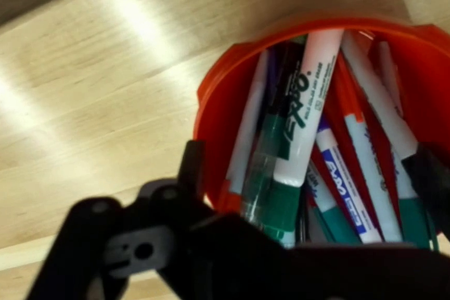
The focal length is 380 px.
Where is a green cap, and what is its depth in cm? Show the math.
Pixel: (280, 212)
Opposite edges: (264, 208), (296, 215)
Size in the image = √((296 − 264)² + (215 − 208)²) = 33 px
Real size ≈ 1.6 cm
Distance from the camera = focal length × real size ÷ size in the image = 380 × 1.6 ÷ 33 = 18.4 cm
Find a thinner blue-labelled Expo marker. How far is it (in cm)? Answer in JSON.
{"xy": [326, 141], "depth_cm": 20.4}
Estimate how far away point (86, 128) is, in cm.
28.9
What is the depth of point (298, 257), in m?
0.082
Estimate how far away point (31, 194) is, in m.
0.332
